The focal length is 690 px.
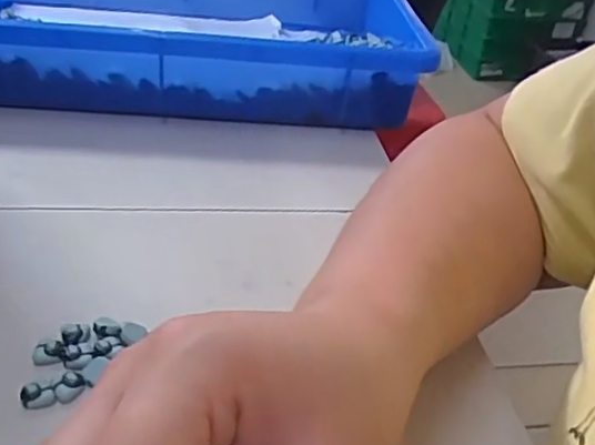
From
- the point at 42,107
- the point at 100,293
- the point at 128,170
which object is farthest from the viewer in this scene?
the point at 42,107

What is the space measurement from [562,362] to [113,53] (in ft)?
1.145

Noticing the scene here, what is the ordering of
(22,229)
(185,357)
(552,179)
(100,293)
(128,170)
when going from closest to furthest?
(185,357) → (552,179) → (100,293) → (22,229) → (128,170)

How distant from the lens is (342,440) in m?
0.155

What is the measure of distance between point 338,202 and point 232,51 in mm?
122

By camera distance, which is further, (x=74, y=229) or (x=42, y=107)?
(x=42, y=107)

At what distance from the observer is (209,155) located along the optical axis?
44.7cm

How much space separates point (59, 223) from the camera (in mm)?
364

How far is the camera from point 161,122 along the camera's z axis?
1.560 feet

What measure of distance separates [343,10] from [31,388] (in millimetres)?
501

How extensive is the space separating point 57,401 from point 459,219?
169 mm

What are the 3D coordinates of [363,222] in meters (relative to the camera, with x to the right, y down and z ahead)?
(0.027, 0.000, 0.279)

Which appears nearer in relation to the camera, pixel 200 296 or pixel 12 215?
pixel 200 296

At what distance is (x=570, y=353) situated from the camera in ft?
1.473

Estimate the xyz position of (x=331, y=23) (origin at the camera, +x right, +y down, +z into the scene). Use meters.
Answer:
(0.033, -0.193, 0.672)

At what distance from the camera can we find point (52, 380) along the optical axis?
271 millimetres

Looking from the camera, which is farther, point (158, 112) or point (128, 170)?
point (158, 112)

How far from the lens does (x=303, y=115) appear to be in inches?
19.06

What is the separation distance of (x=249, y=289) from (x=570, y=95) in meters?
0.169

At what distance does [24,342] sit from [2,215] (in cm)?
10.3

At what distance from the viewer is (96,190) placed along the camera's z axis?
395mm

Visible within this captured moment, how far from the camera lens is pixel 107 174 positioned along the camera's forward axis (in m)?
0.412

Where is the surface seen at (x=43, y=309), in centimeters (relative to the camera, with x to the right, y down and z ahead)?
(-11.4, 3.9, 30.9)
